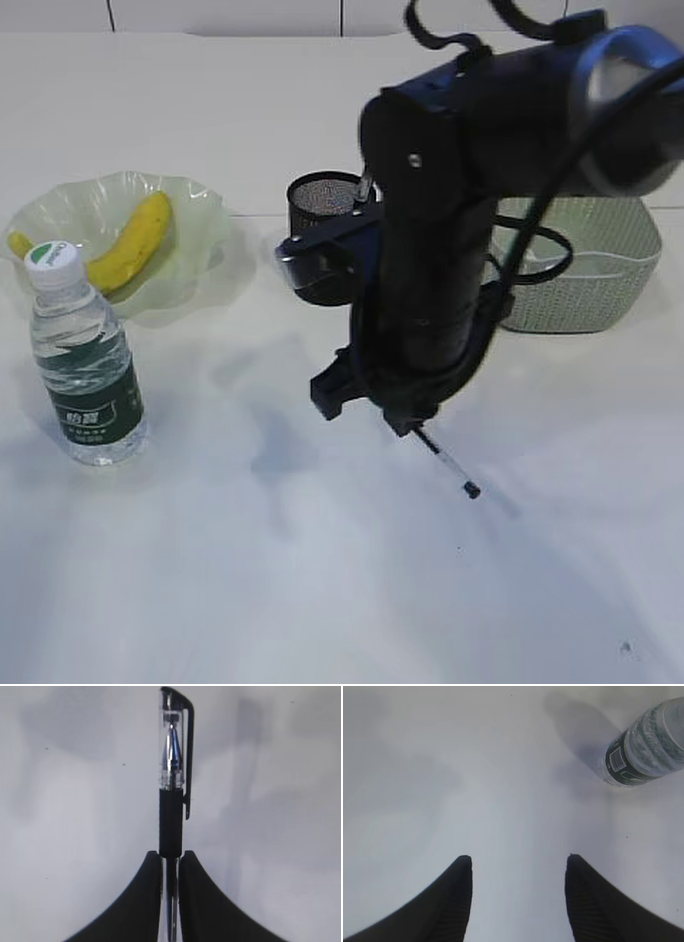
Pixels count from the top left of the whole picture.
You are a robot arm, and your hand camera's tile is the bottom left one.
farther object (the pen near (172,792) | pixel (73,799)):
pixel (73,799)
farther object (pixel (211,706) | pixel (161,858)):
pixel (211,706)
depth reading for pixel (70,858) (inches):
7.3
